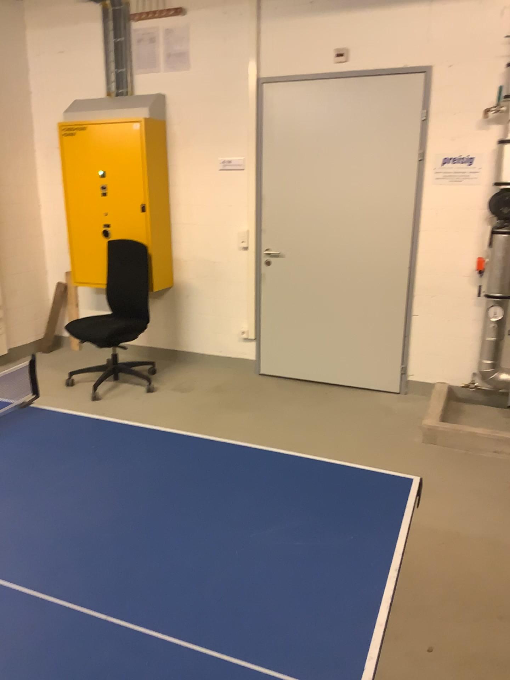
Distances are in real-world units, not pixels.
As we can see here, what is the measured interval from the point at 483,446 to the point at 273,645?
2708 mm

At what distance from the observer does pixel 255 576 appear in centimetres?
114

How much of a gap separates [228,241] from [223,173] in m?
0.53

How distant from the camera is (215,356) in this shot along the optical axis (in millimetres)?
4812

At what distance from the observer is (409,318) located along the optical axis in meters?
4.08

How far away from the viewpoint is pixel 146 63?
438 centimetres

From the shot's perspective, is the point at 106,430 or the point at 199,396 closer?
the point at 106,430

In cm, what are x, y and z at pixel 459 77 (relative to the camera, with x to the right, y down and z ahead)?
(130, -162, 358)

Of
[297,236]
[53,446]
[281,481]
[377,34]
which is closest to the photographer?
[281,481]

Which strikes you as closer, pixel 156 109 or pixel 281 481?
pixel 281 481

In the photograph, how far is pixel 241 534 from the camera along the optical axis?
1280 millimetres

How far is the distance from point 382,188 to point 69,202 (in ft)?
8.13

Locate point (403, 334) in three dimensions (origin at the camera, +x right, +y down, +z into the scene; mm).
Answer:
(1092, 16, 4113)

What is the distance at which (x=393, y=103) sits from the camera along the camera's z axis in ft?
12.4

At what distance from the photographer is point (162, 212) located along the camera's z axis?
15.0 feet

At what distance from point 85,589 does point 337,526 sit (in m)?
0.57

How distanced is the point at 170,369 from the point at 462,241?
97.2 inches

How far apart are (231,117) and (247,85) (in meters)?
0.25

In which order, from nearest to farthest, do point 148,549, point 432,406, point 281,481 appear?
point 148,549
point 281,481
point 432,406

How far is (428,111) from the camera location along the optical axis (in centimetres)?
369

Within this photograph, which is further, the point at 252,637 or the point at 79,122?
the point at 79,122

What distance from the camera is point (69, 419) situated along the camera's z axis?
1.87 m

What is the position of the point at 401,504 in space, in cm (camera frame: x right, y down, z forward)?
(36, 43, 139)
